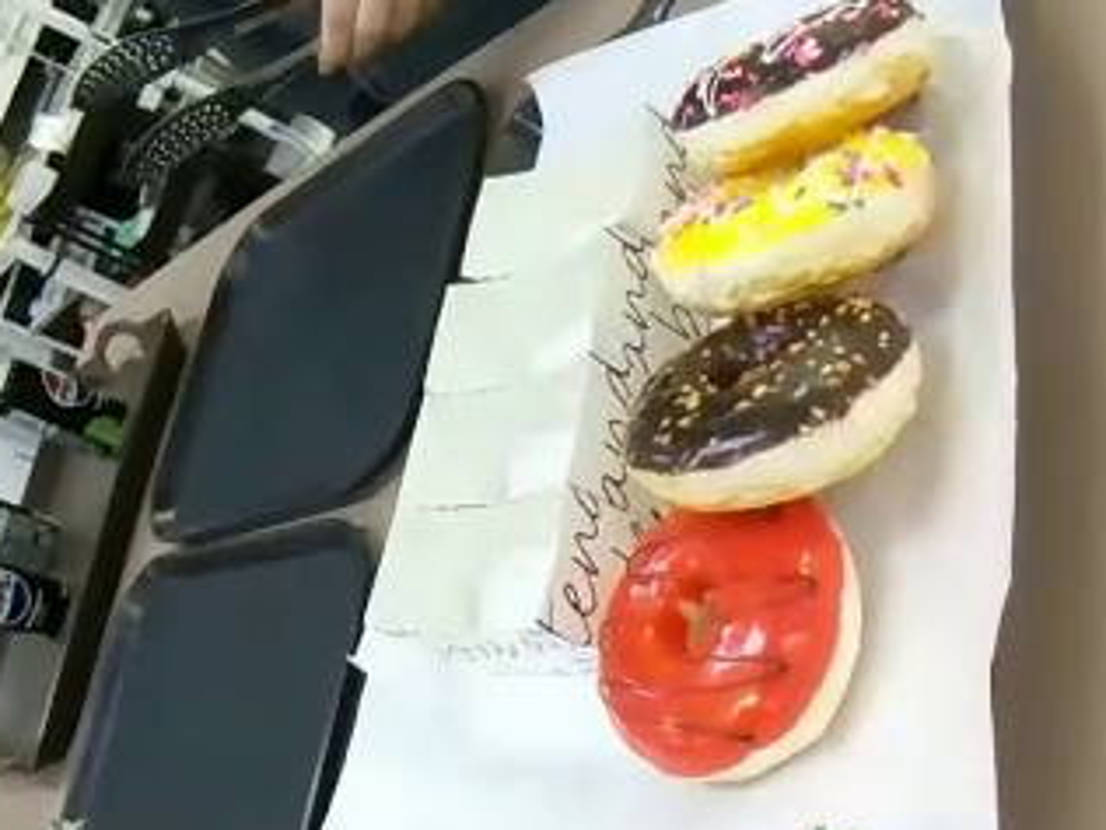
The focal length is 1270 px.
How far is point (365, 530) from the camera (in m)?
0.645
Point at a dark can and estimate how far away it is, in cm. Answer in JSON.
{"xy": [40, 397], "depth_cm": 102.1}
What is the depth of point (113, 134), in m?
3.400
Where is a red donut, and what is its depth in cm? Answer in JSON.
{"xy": [733, 625], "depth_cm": 35.8}
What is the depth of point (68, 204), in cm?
339.6
